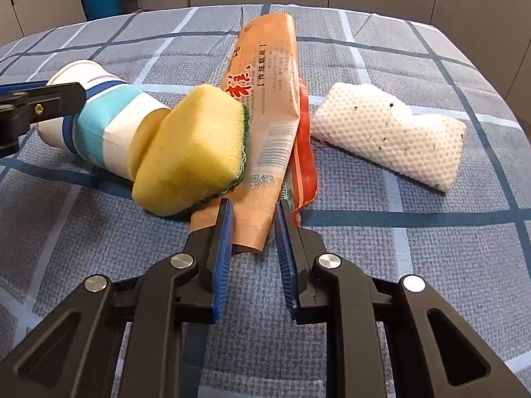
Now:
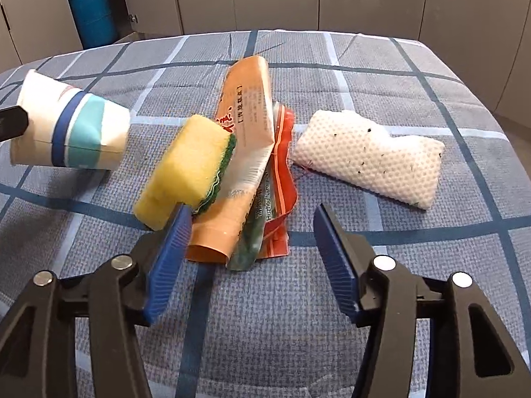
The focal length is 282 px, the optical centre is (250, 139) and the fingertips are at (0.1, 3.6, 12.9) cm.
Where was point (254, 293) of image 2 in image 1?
[266, 275]
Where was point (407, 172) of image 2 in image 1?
[429, 151]
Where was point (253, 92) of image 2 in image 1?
[279, 55]
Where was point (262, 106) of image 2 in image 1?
[289, 73]
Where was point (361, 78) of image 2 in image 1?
[377, 56]
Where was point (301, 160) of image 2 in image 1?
[318, 133]
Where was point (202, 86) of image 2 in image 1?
[212, 55]
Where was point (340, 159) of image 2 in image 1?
[360, 133]
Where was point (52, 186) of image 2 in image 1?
[49, 156]
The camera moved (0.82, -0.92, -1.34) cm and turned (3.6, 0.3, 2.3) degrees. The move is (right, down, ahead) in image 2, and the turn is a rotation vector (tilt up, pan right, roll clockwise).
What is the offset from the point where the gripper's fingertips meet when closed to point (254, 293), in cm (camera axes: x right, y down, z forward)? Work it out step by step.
In image 1: (266, 275)
Lens distortion: too large to triangulate
Depth ≈ 13.9 cm
Right of the camera ≈ 0.2 cm
Down from the camera ≈ 8.5 cm
From the fingertips = (right, down, depth) − fingertips = (0.2, 8.5, 13.9) − (0.1, 3.6, 12.9) = (0.1, 4.9, 1.0) cm
Between the fingers? no
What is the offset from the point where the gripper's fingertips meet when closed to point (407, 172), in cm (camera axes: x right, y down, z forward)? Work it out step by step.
In image 1: (429, 151)
Lens distortion: too large to triangulate
Depth ≈ 16.4 cm
Right of the camera ≈ 10.3 cm
Down from the camera ≈ 2.2 cm
From the fingertips = (right, down, depth) − fingertips = (10.3, 2.2, 16.4) − (0.1, 3.6, 12.9) = (10.2, -1.4, 3.5) cm
Between the fingers? no
